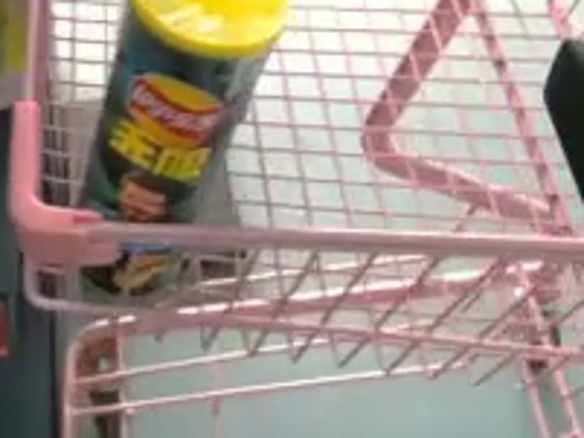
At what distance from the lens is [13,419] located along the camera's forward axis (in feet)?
3.249

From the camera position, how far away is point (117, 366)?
111.7 centimetres

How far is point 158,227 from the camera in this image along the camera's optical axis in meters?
0.436

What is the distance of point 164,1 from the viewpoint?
0.382 metres

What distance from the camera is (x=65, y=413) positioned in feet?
3.271

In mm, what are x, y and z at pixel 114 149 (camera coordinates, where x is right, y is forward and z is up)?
(-84, 447, 33)

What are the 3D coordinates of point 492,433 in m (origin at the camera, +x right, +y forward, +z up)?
(0.231, 1.253, -0.254)

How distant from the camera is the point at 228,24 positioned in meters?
0.384

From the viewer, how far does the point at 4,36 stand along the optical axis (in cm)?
69.2

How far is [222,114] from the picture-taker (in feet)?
1.373

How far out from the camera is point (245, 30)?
1.259ft

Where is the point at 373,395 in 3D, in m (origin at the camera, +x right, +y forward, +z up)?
(0.091, 1.231, -0.212)
